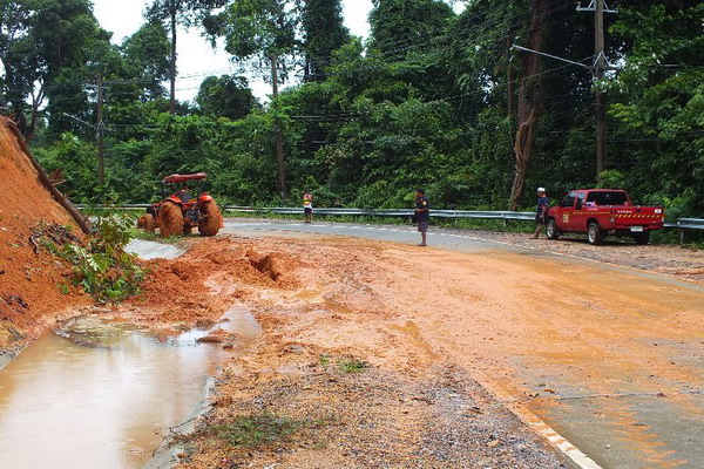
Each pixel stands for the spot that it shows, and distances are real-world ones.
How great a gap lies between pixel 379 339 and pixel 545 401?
343 cm

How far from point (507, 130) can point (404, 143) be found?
693 centimetres

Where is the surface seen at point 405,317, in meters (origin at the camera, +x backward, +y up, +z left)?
(-11.86, -1.31, -0.85)

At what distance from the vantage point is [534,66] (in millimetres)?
33906

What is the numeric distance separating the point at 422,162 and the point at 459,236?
1420 centimetres

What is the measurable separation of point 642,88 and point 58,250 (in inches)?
839

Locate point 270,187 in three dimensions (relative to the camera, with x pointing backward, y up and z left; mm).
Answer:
(-50375, 3201, 5493)

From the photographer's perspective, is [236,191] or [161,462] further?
[236,191]

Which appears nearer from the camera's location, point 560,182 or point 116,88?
point 560,182

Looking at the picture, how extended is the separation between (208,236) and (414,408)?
19707 millimetres

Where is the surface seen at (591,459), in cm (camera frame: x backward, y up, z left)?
(-554, -166, -178)

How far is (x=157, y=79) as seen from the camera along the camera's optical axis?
218 ft

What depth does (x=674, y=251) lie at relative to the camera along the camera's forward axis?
21031mm

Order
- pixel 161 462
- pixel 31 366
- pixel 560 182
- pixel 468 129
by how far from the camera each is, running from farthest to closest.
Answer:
pixel 468 129, pixel 560 182, pixel 31 366, pixel 161 462

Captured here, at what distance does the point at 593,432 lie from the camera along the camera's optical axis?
619cm

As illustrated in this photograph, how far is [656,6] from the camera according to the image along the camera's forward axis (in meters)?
28.6

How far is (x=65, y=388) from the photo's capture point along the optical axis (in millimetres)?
8117

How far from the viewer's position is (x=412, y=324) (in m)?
11.3

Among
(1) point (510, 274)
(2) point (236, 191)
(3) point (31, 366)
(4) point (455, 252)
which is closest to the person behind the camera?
(3) point (31, 366)

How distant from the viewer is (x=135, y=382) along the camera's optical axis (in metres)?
8.38

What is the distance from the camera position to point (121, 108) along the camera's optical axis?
2397 inches

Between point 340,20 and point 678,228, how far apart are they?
127 feet
